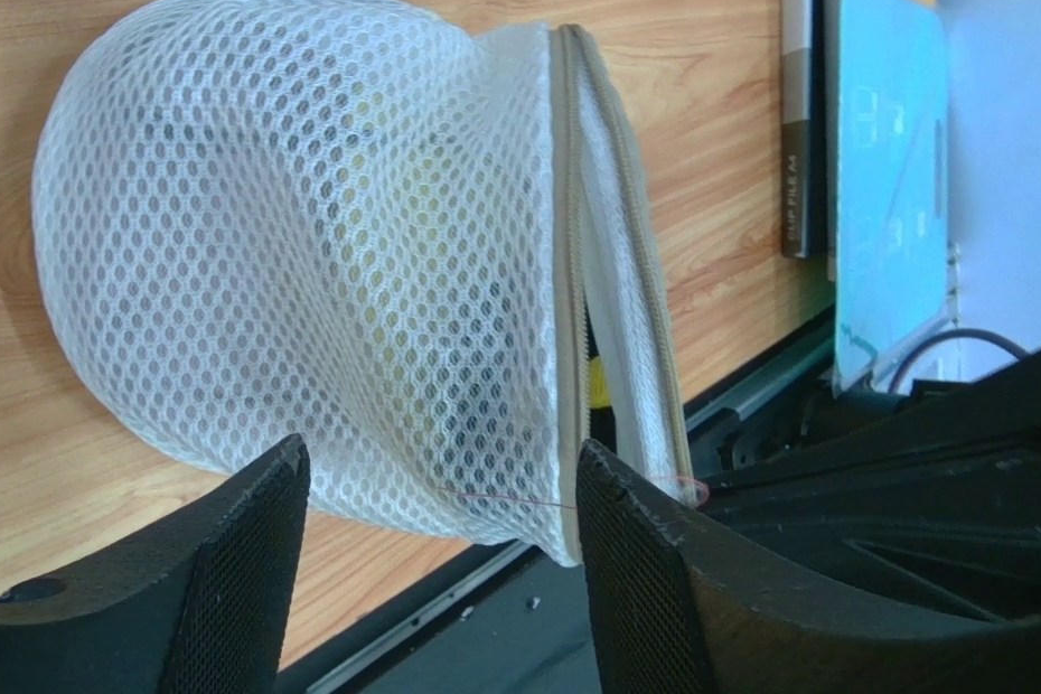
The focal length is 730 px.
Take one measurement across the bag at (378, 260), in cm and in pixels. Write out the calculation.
True size ≈ 13.4 cm
Edge pixels: (330, 512), (426, 10)
Size in pixels = √((426 − 330)² + (512 − 10)²) = 511 px
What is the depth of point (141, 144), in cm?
17.6
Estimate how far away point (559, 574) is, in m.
0.366
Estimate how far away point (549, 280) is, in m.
0.155
